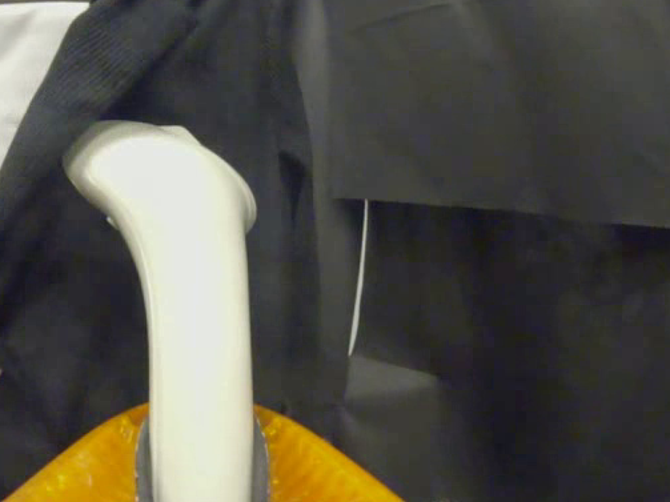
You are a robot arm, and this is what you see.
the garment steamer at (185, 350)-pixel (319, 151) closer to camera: the garment steamer at (185, 350)
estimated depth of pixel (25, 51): 15.9 cm
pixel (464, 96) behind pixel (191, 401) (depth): 46.1 cm
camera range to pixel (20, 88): 16.1 cm
